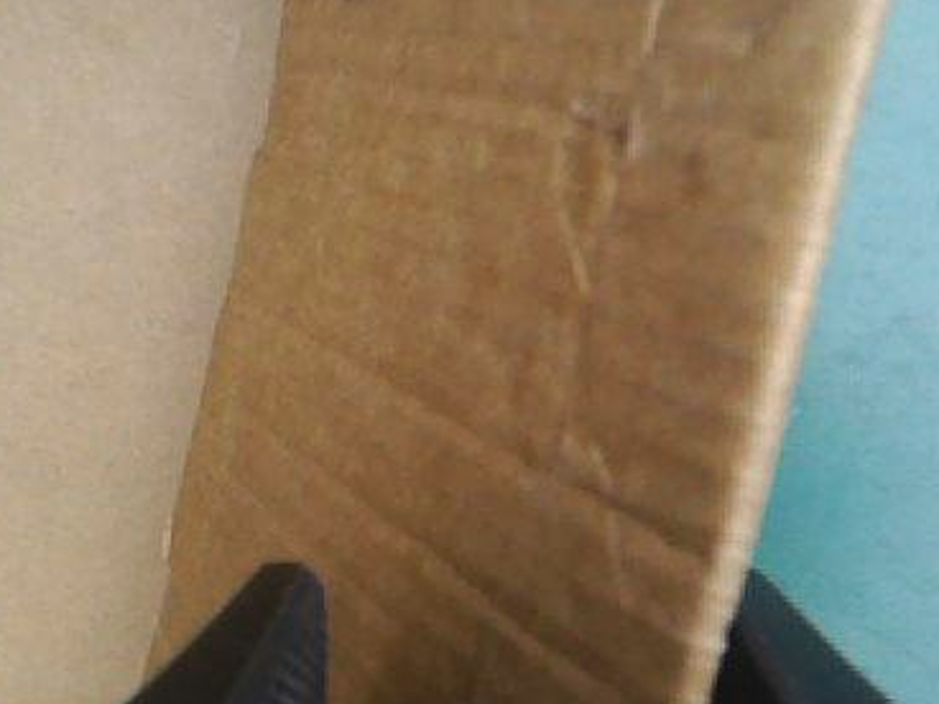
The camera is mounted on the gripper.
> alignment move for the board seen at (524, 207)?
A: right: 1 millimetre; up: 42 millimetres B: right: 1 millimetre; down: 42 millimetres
A
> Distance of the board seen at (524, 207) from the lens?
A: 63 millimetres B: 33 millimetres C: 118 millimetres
C
